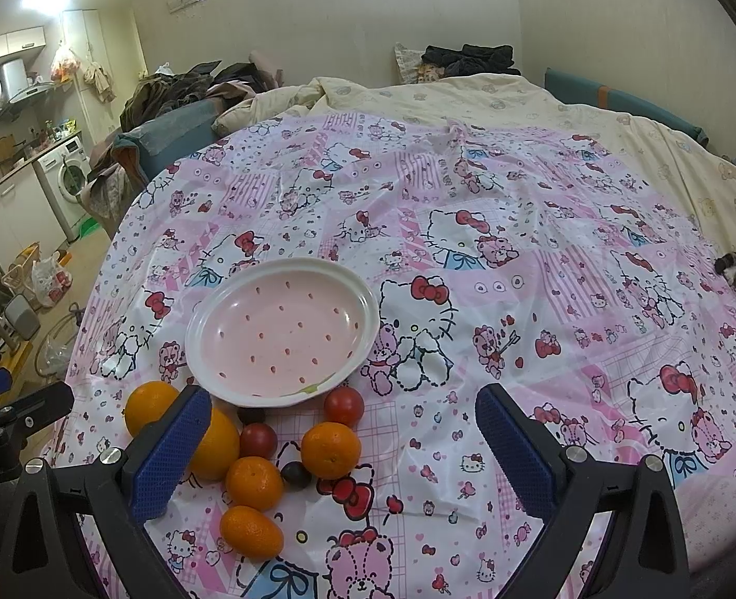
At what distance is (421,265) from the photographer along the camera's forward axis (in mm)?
369

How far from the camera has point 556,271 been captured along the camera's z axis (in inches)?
13.02

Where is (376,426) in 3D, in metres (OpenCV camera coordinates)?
(0.007, 0.100, 0.242)

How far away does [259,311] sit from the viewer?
0.35 metres

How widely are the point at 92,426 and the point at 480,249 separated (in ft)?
1.60

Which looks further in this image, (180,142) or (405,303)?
(180,142)

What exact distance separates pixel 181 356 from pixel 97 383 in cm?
11.3

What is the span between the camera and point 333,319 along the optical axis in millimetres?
340

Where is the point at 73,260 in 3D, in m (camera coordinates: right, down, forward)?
(-2.027, -0.268, 1.516)

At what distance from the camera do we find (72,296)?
122.1 cm

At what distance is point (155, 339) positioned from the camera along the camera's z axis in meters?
0.30

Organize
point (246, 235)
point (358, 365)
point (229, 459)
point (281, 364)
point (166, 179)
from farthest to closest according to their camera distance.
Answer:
point (166, 179)
point (246, 235)
point (281, 364)
point (358, 365)
point (229, 459)

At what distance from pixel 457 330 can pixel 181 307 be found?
309 millimetres

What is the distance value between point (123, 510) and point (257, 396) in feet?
0.70

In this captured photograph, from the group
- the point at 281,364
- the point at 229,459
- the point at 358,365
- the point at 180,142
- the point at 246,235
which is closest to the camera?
the point at 229,459

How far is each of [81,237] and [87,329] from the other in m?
2.39

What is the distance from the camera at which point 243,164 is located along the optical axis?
0.59 metres

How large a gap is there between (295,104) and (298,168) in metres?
0.49

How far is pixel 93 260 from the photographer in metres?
1.47

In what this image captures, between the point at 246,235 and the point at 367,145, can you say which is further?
the point at 367,145

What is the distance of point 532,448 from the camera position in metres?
0.07

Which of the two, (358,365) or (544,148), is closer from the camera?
(358,365)

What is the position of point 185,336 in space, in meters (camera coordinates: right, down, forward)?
(-0.185, 0.038, 0.290)
